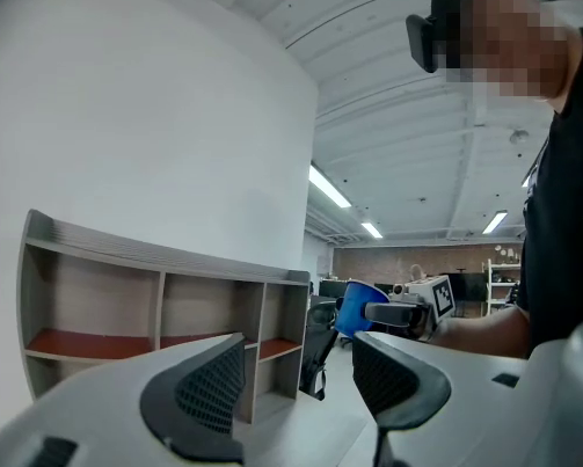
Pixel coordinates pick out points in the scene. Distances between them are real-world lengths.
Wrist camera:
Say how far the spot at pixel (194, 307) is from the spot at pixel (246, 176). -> 51.8 centimeters
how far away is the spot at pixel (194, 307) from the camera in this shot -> 48.5 centimeters
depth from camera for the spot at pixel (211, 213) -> 56.7 centimeters
